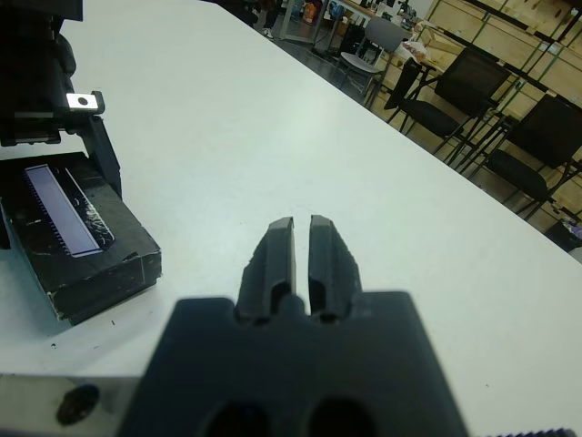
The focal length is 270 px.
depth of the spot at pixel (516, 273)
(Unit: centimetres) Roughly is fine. Roughly 33 centimetres from the viewpoint.
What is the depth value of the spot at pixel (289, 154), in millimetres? Maybe 339 millimetres.
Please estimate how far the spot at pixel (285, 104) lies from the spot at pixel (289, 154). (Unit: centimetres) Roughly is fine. I'd say 15 centimetres.
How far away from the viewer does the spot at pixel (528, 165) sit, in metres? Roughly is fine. Maybe 1.92 metres.
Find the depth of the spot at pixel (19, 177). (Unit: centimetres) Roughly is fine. Estimated at 16 centimetres.
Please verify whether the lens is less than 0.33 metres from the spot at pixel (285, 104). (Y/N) N
